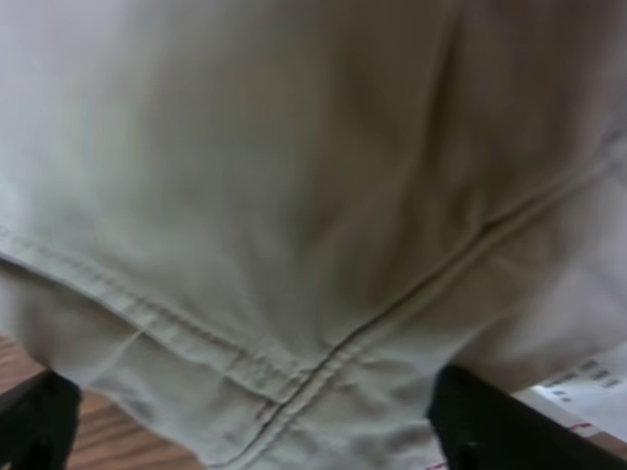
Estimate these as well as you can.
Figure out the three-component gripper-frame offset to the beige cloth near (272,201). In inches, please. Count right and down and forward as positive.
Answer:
[0.1, -1.7, 0.2]
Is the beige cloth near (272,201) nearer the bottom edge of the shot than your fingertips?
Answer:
no
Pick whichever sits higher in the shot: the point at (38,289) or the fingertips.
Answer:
the point at (38,289)
